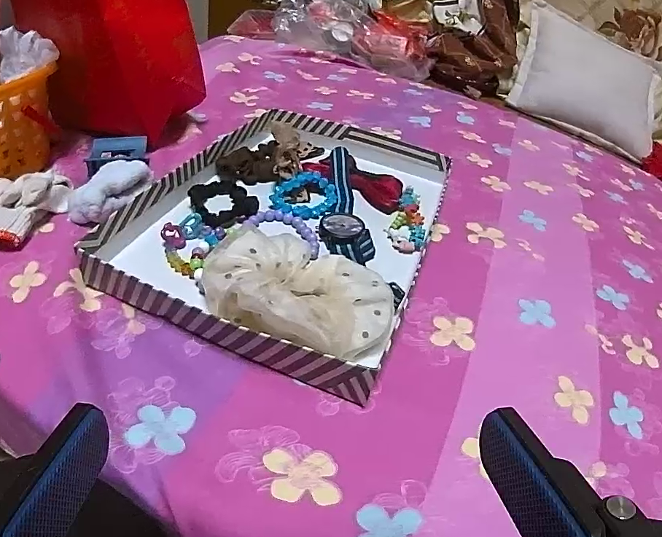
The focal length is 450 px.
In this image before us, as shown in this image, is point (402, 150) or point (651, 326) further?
point (402, 150)

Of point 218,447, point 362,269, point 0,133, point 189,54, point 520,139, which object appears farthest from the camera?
point 520,139

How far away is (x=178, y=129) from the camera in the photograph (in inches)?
20.25

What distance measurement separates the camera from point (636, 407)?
0.936ft

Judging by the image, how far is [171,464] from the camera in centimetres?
21.2

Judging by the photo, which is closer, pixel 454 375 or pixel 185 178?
pixel 454 375

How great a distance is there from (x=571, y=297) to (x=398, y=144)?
0.822 feet

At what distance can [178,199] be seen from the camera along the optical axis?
1.280ft

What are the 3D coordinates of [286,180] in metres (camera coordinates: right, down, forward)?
(-0.042, -0.084, 0.419)

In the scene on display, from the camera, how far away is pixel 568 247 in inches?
17.69

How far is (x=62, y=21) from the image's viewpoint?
0.350 meters

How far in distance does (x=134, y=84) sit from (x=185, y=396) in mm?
325

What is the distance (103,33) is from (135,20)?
3.6cm

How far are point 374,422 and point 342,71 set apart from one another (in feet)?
2.515

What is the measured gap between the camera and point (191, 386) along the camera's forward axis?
9.99 inches

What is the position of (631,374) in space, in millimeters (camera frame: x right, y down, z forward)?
(258, 85, 312)

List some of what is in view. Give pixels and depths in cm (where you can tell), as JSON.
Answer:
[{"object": "cream dotted scrunchie", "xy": [300, 302], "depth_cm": 26.0}, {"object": "striped shallow box", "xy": [227, 333], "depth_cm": 26.1}, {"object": "glove", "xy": [23, 204], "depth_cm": 32.4}, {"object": "black scrunchie", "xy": [216, 200], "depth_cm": 40.5}, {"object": "striped-band watch", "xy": [345, 231]}, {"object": "blue clip", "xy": [114, 153]}]

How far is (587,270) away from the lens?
0.421 m
